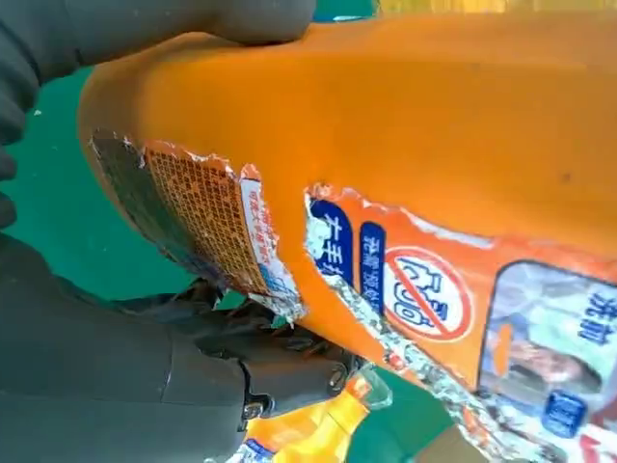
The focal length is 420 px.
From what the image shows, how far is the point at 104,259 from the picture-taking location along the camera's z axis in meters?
0.23

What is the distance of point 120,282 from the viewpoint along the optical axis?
245 mm

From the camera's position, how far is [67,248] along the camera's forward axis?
220mm

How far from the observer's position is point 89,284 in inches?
9.29

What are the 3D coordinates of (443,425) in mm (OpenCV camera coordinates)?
(214, 308, 658)

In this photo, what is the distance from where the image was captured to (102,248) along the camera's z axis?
9.07 inches

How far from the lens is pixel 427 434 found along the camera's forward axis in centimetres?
64.2

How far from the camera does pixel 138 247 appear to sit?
9.50 inches

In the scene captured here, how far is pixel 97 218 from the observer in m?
0.22

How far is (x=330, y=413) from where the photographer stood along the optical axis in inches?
14.60
